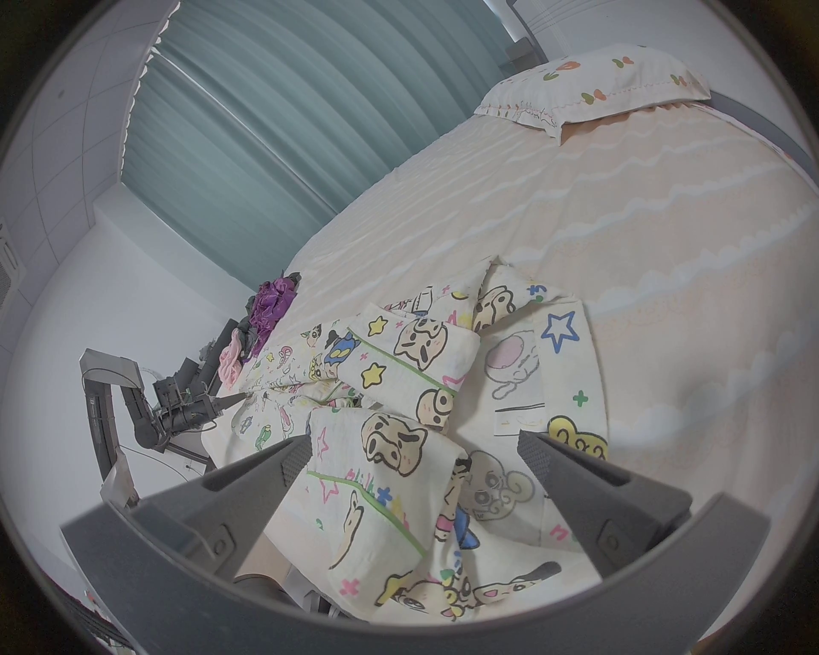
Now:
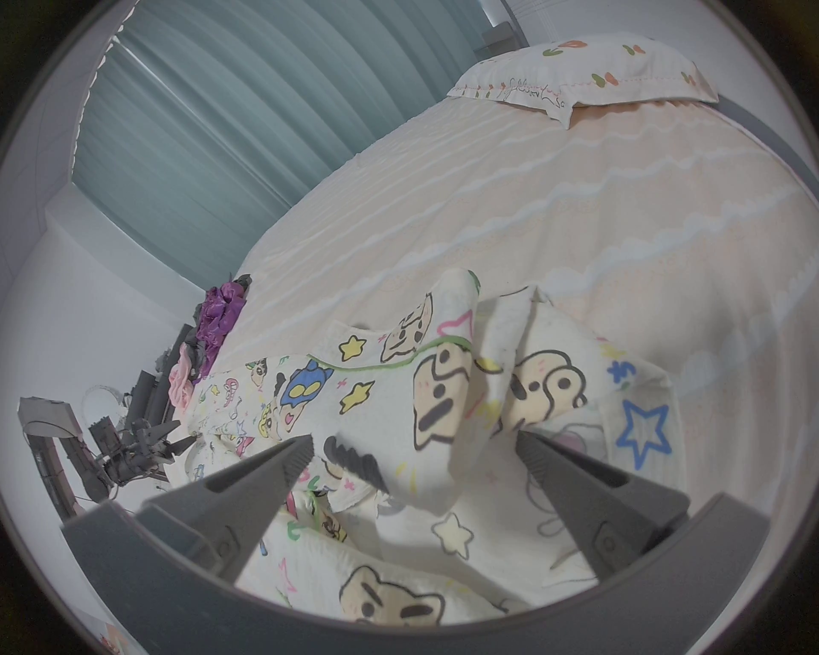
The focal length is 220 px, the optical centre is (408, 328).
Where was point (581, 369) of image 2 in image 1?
[511, 290]
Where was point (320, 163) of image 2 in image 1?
[359, 175]
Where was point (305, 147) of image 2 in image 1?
[347, 161]
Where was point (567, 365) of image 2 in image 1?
[504, 290]
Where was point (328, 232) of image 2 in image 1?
[371, 236]
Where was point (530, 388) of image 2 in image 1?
[485, 306]
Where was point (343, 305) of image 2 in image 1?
[382, 284]
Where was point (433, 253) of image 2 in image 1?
[446, 246]
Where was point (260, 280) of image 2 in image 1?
[310, 276]
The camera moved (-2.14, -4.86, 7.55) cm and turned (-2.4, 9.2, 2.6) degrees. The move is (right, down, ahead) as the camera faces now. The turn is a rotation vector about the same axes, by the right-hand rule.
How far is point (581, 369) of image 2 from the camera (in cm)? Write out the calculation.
Match in image 1: (511, 290)
Lens distortion: too large to triangulate
Estimated depth ≈ 7.2 cm
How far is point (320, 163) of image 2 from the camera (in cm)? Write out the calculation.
Match in image 1: (359, 175)
Lens distortion: too large to triangulate
Estimated depth ≈ 113.3 cm
